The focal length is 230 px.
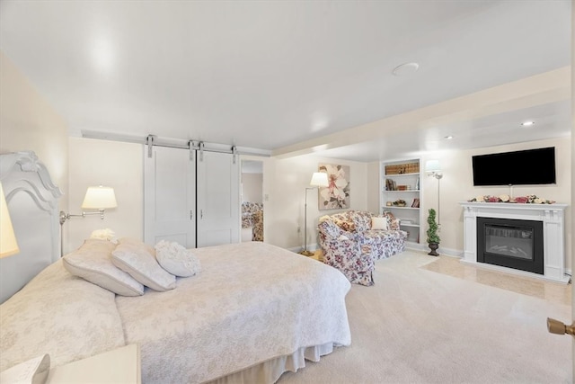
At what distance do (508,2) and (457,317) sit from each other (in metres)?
2.70

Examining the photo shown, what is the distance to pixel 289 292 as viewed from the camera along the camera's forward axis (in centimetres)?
167

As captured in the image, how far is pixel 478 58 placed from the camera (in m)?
1.56

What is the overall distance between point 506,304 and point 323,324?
2.46 metres

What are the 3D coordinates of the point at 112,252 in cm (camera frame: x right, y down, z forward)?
(-119, 41, 156)

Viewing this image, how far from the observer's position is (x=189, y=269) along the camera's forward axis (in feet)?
6.15

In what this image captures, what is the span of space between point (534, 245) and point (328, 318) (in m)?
4.03

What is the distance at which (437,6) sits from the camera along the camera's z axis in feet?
3.73

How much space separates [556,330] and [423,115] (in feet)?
7.23

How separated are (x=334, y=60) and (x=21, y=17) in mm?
1726

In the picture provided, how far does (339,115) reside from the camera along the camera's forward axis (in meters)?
2.68

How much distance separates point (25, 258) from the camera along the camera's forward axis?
4.74 ft

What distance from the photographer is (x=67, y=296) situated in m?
1.12

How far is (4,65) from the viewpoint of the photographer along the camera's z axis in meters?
1.44

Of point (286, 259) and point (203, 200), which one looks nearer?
point (286, 259)

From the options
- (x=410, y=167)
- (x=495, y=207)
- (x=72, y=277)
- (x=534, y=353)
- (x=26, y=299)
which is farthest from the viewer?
(x=410, y=167)

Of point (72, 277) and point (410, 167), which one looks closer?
point (72, 277)

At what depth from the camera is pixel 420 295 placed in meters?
2.95

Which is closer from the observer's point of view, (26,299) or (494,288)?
(26,299)

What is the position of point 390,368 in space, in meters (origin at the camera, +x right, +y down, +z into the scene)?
(0.78, 1.34, 1.75)

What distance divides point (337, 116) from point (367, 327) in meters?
2.28

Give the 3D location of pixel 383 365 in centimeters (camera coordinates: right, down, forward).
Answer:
(74, 134, 178)

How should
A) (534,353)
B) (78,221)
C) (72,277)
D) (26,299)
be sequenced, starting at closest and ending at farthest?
(26,299) < (72,277) < (534,353) < (78,221)
